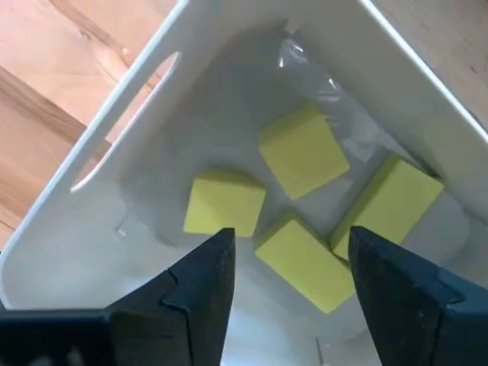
### Estimate the yellow-green block at <300, 148>'s real width, not how big it looks in the image. Use a full sentence.
The yellow-green block at <300, 148> measures 32 millimeters across.

